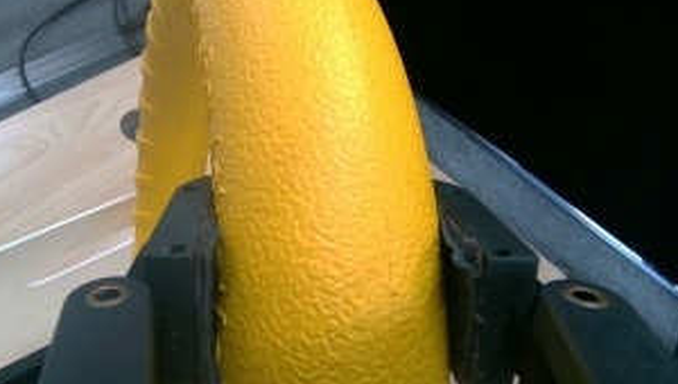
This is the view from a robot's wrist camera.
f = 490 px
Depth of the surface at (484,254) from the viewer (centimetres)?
It's 8.1 cm away.

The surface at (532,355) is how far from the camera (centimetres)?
I'd say 7.7 cm.

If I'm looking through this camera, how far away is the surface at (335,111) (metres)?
The surface at (335,111) sits about 0.084 m away.

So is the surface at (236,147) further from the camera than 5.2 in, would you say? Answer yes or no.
no

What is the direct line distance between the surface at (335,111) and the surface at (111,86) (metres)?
Best guess: 0.522 m.

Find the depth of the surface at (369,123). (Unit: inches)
Approximately 3.4 in.

